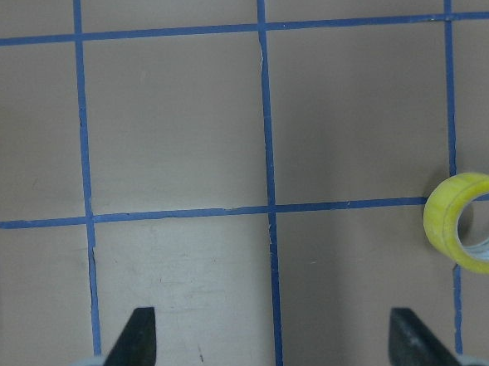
Query: The tape left of the gripper? Write 1 for yes and 0 for no.
Result: 0
Query: Depth estimate for the tape, please. I need it in millimeters.
Result: 461
